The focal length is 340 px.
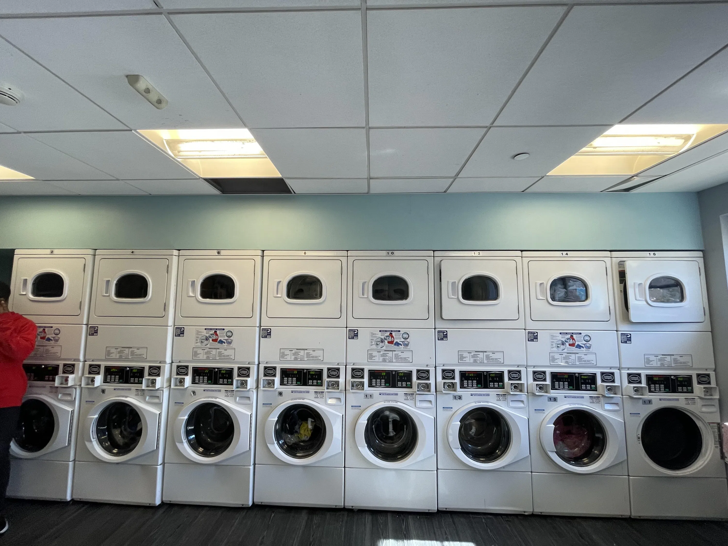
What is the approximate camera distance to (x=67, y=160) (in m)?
2.40

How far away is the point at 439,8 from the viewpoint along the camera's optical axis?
1.16 meters

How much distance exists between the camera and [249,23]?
3.99 ft

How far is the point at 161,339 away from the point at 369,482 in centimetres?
212

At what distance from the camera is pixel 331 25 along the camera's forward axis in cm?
122

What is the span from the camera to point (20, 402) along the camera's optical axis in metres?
2.70

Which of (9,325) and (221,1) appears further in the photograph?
(9,325)

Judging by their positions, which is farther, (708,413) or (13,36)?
(708,413)

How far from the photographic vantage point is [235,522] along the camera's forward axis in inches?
104

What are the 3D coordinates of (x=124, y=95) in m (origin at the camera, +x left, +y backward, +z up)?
(1.15, -1.64, 0.85)

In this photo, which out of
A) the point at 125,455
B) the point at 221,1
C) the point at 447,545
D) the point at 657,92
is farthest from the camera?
the point at 125,455

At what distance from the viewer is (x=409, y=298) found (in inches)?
115

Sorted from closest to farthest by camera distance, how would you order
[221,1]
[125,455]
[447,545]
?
[221,1] < [447,545] < [125,455]

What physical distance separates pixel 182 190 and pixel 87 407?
6.67 ft

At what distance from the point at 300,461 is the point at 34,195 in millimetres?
3489

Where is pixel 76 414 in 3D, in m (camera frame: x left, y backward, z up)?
(2.47, -2.92, -1.21)

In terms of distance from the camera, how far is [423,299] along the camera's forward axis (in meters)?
2.94

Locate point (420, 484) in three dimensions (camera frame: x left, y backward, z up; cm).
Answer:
(-46, -276, -171)

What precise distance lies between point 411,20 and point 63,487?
416 centimetres

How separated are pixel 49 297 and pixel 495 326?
3.92m

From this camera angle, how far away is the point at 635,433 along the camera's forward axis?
275 centimetres

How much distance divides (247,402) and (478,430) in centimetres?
200

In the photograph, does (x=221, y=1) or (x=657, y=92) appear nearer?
(x=221, y=1)
